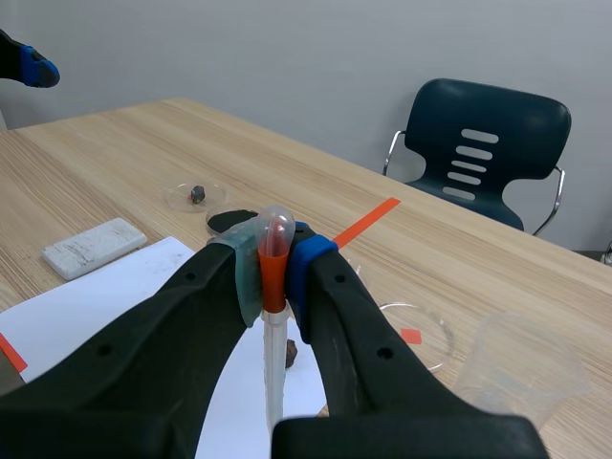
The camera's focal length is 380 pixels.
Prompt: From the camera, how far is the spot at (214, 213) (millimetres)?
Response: 550 millimetres from the camera.

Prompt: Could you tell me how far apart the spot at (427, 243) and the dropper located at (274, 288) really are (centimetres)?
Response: 46.5 centimetres or so.

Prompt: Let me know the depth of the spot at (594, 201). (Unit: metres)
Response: Somewhere near 1.526 metres.

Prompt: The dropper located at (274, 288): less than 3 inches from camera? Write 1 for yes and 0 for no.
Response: 0

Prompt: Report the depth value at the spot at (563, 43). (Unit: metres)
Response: Depth: 1.132 metres.

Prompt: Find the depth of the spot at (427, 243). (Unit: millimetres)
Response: Around 545 millimetres.

